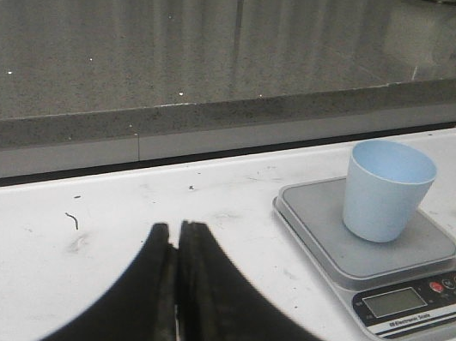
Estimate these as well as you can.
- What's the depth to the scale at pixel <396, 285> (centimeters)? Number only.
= 39.6
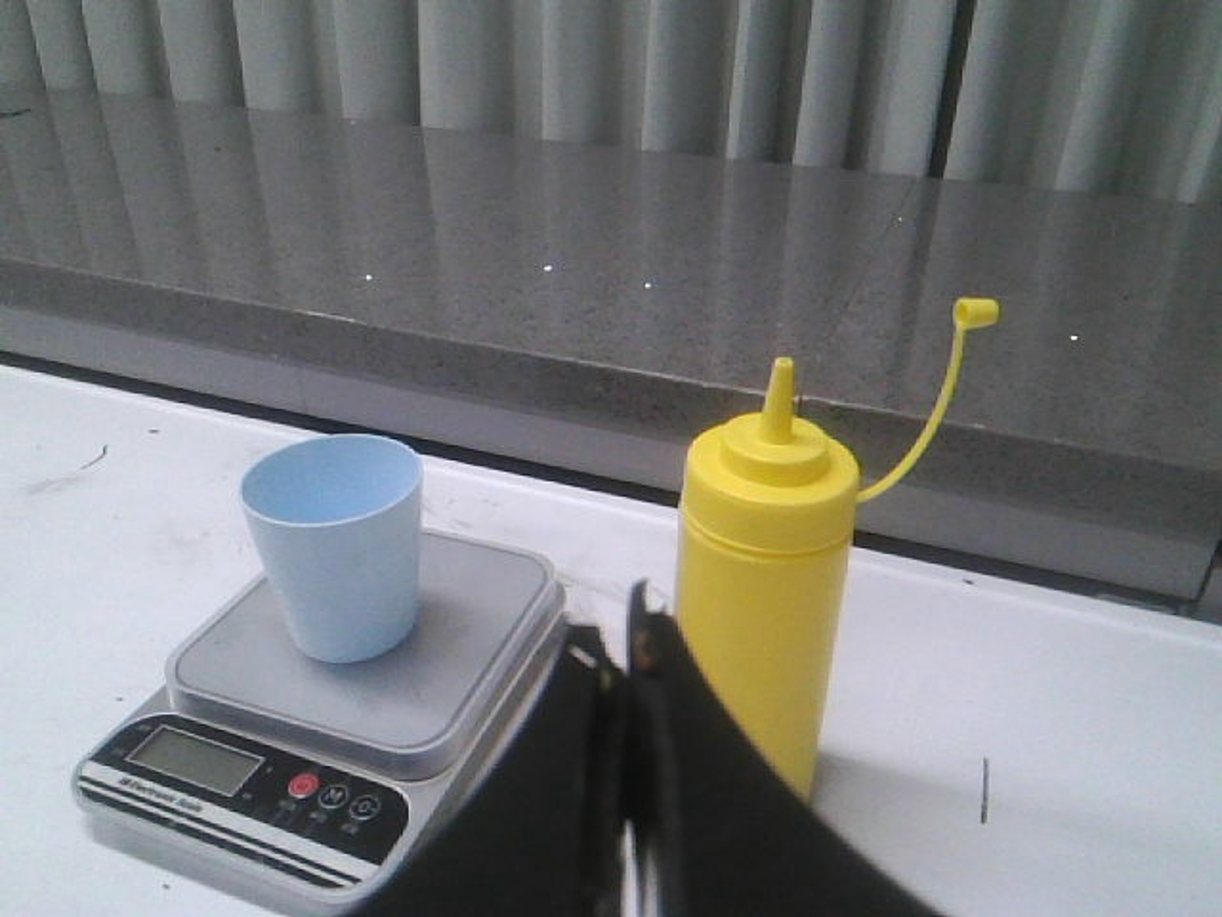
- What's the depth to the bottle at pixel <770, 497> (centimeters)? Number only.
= 30.9
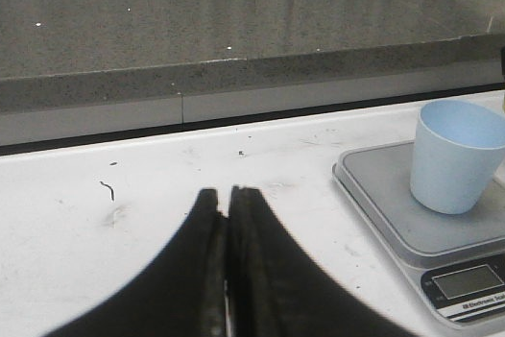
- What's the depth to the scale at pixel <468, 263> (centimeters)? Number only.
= 39.5
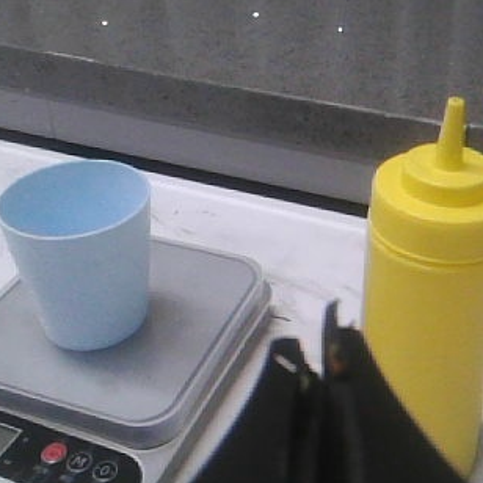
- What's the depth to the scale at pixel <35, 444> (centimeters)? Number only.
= 38.0
